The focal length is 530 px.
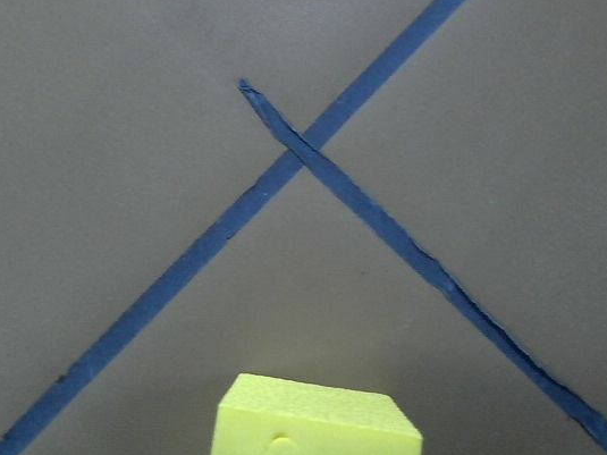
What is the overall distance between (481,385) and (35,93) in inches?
8.69

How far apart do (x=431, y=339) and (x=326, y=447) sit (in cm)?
7.9

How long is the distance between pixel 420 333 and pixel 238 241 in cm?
8.3

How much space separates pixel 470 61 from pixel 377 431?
15.9 cm

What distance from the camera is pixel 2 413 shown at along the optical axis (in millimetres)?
209

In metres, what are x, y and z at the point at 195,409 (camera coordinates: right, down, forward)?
(-0.043, 0.072, 0.211)

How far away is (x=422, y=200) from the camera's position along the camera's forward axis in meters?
0.22

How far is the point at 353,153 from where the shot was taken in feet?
0.73

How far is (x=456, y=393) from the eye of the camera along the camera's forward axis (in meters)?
0.21

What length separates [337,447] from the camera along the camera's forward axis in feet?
0.50

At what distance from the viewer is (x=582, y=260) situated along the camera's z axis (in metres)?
0.22

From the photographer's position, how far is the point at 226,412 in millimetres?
154

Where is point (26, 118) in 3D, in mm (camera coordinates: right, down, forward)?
(-116, -46, 221)

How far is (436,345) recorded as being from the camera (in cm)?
21.5

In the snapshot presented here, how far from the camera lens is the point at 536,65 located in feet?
0.75

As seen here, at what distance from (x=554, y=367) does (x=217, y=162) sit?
0.16 metres

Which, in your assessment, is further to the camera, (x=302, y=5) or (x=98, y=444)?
(x=302, y=5)

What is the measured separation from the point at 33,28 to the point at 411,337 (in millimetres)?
206

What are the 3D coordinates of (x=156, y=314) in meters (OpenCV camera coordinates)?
(-0.059, 0.035, 0.214)
